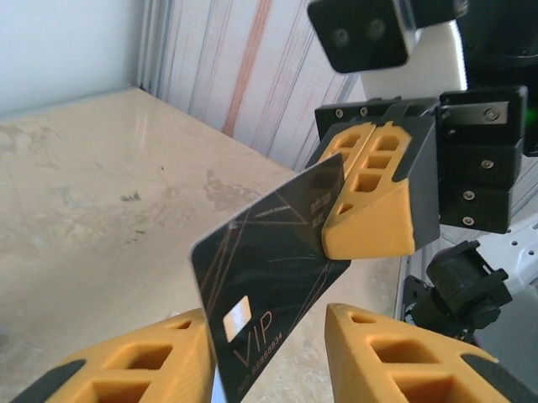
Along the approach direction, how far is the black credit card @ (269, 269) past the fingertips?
Approximately 1.1cm.
